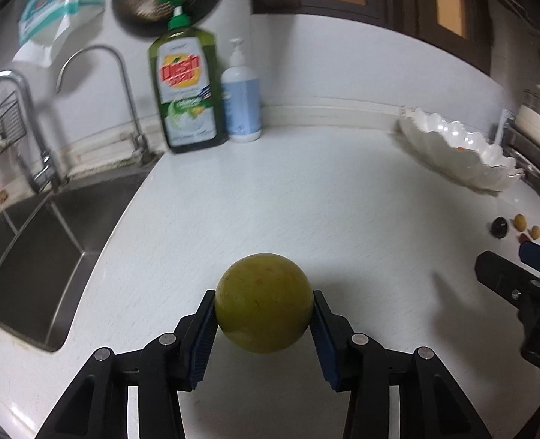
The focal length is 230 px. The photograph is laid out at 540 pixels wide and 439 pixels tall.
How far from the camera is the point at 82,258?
459mm

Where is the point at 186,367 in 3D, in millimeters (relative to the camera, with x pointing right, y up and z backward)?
(-27, -49, -61)

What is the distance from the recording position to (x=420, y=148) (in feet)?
1.044

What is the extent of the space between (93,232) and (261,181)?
0.445 m

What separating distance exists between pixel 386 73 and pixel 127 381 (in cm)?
59.1

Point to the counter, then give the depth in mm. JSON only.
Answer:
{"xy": [303, 192], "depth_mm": 258}

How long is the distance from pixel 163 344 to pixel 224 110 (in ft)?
1.207

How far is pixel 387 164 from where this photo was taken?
319 mm

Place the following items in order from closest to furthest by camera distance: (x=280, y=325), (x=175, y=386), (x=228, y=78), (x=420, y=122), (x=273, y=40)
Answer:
(x=175, y=386)
(x=280, y=325)
(x=228, y=78)
(x=273, y=40)
(x=420, y=122)

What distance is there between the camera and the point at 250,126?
1.198ft

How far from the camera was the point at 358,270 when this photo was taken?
0.171 meters

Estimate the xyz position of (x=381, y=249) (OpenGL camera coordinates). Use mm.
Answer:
(100, -25, -187)

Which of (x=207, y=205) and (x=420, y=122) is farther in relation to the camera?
(x=420, y=122)

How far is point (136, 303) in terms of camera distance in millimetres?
152

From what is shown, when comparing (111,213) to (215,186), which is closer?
(215,186)

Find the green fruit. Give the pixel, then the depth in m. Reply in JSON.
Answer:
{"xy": [263, 301], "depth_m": 0.086}

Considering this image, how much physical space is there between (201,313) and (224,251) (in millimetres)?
106

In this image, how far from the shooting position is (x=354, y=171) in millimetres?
298

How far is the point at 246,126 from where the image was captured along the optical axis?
0.364 meters
